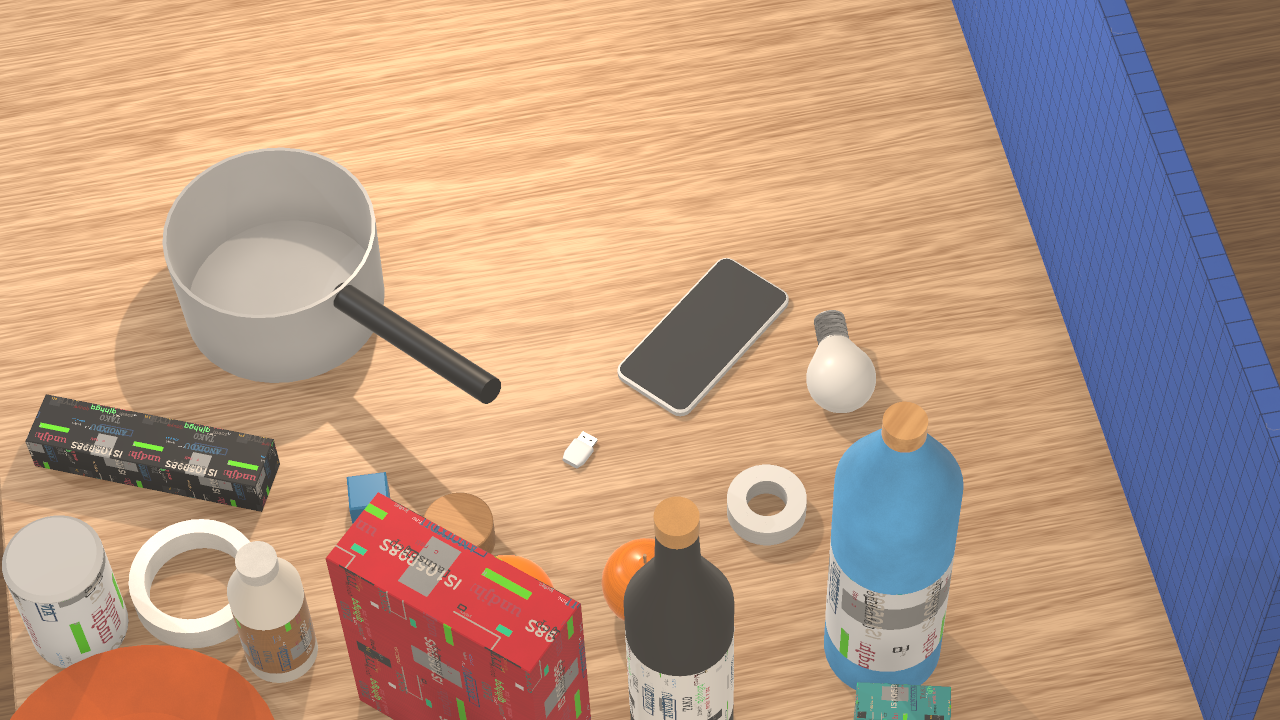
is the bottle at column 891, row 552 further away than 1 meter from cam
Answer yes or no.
Yes

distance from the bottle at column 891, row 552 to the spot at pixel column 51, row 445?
About 0.69 meters

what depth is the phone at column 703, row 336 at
About 2.19 meters

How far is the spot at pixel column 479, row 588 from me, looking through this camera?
About 1.83 meters

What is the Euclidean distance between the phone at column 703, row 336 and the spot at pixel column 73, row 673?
About 0.57 meters

